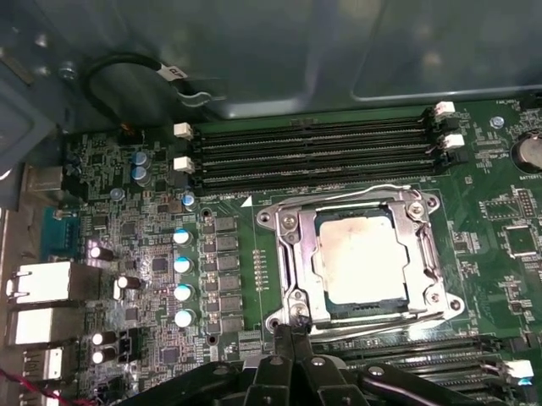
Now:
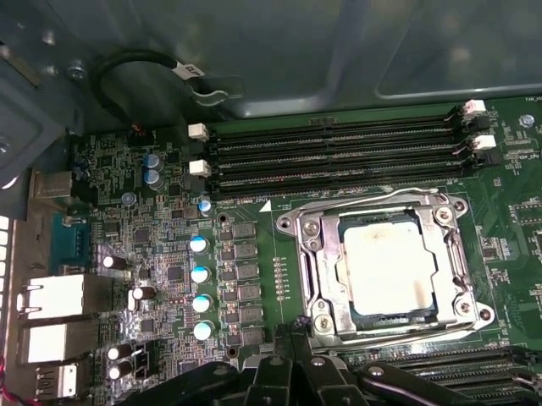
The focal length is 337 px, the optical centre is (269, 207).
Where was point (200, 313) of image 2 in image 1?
[182, 302]
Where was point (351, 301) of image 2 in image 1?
[325, 291]
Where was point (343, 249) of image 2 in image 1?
[319, 242]
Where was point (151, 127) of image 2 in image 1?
[140, 127]
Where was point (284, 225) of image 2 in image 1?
[264, 219]
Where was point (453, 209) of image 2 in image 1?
[425, 204]
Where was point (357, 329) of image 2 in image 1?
[332, 318]
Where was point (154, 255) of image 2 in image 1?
[140, 247]
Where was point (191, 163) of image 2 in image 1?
[176, 160]
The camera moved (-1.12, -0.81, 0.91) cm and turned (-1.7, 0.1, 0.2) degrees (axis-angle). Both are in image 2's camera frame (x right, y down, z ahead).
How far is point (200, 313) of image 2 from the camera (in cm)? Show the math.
Same point in image 1: (182, 302)
Lens distortion: small
With the camera's turn undone = (182, 302) rotated by (1.7, -0.1, -0.2) degrees = (182, 292)
Shift in y = 292 − 313 = -21 px
Pixels from centre = 292 − 207 = 85 px
Depth = (focal length × move down − pixels from centre × move ahead) ÷ shift = (337 × (-0.81) − 85 × 0.91) ÷ (-21) = (-272.97 − 77.35) ÷ (-21) = -350.32 ÷ (-21) = 16.7 cm
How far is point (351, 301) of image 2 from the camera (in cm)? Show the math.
Same point in image 1: (325, 291)
Lens distortion: small
With the camera's turn undone = (325, 291) rotated by (1.7, -0.1, -0.2) degrees = (324, 280)
Shift in x = 324 − 351 = -27 px
Pixels from centre = 324 − 269 = 55 px
Depth = (focal length × move right − pixels from centre × move ahead) ÷ shift = (337 × (-1.12) − 55 × 0.91) ÷ (-27) = (-377.44 − 50.05) ÷ (-27) = -427.49 ÷ (-27) = 15.8 cm
